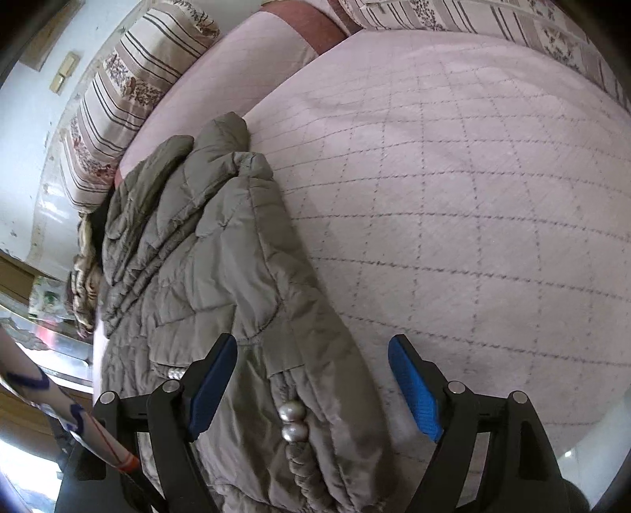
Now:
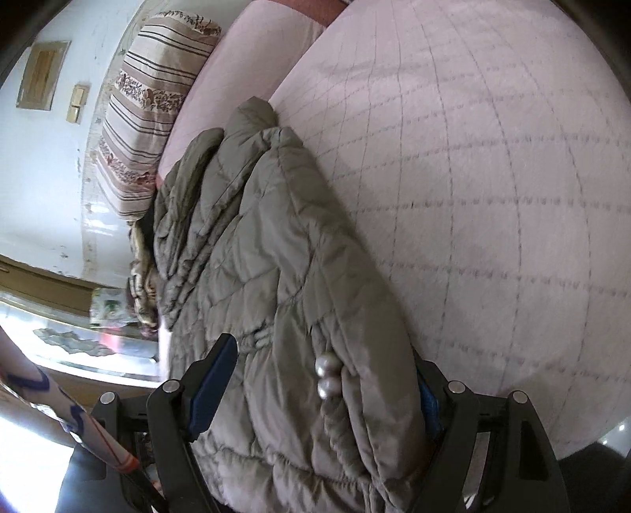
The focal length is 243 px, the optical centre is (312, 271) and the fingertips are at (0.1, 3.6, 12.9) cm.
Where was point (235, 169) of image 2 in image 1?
[199, 187]
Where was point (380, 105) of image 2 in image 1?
[360, 152]
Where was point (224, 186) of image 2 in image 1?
[184, 201]
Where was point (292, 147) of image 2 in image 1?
[263, 179]
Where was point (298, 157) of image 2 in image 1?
[268, 191]
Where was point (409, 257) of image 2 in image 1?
[369, 312]
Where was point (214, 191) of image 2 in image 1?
[174, 205]
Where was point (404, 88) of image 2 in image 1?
[387, 140]
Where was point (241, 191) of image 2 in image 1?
[201, 210]
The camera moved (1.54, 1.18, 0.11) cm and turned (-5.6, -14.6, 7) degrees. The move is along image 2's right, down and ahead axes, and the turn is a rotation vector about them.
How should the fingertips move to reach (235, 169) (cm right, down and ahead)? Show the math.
In image 1: (199, 187)
Lens distortion: too large to triangulate
Depth by eye ≈ 27.1 cm
Right of the camera ≈ -9.5 cm
Down from the camera ≈ -12.5 cm
From the fingertips = (right, down, depth) - fingertips = (-9.5, -12.5, 27.1) - (0.1, 3.6, 12.9) = (-9.6, -16.1, 14.2) cm
If I closed now, would that point be between the fingertips? no
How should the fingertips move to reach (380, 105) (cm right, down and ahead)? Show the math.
In image 1: (360, 152)
Lens distortion: too large to triangulate
Depth by eye ≈ 16.0 cm
Right of the camera ≈ 5.6 cm
Down from the camera ≈ -13.7 cm
From the fingertips = (right, down, depth) - fingertips = (5.6, -13.7, 16.0) - (0.1, 3.6, 12.9) = (5.5, -17.3, 3.1) cm
If I closed now, would that point be between the fingertips? no
